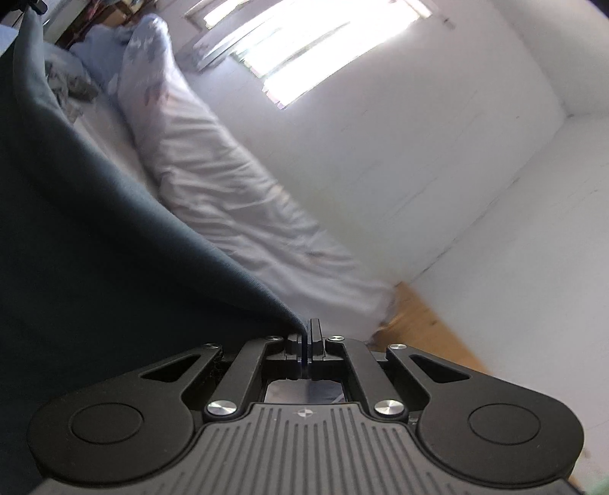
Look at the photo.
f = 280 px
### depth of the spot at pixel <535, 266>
86.0 centimetres.

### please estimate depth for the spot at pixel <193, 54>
108.0 centimetres.

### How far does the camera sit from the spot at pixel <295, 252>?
86.1 centimetres.

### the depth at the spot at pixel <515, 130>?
130.0 centimetres.

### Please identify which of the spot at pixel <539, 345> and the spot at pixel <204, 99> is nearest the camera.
The spot at pixel <539, 345>.

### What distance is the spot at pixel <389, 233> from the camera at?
144.0 centimetres.

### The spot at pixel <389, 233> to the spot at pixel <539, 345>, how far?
94.7 centimetres.

